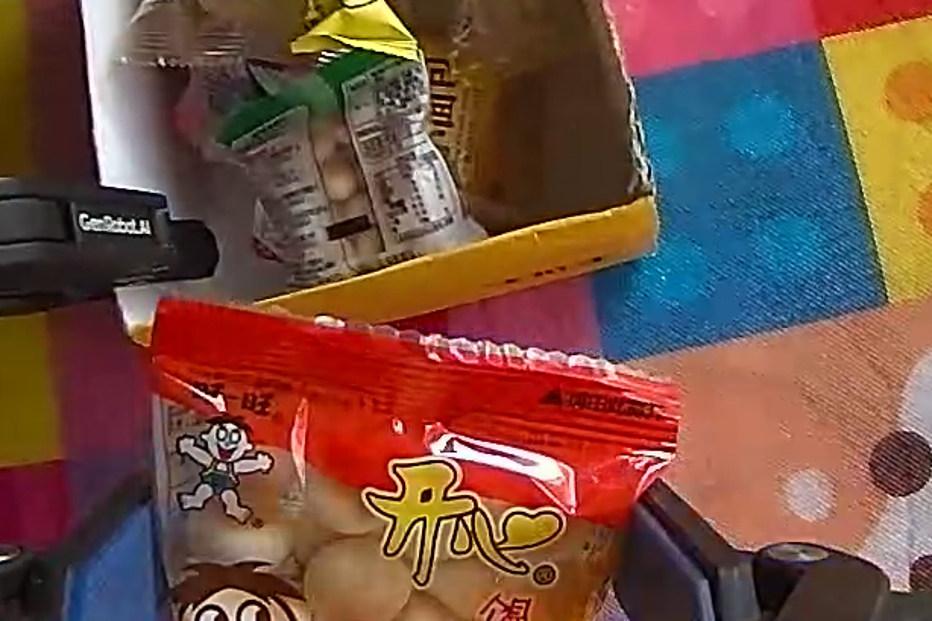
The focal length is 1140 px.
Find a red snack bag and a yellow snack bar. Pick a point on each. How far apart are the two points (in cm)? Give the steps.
Red snack bag: at (395, 518), depth ~ 12.2 cm
Yellow snack bar: at (345, 11), depth ~ 32.1 cm
Offset across the image ~ 9.6 cm
Depth offset = 32.1 - 12.2 = 19.9 cm
Straight-line distance = sqrt(offset across the image**2 + depth offset**2) = sqrt(9.6**2 + 19.9**2) = 22.1 cm
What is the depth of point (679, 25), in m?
0.39
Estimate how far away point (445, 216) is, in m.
0.33
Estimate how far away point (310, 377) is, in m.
0.12
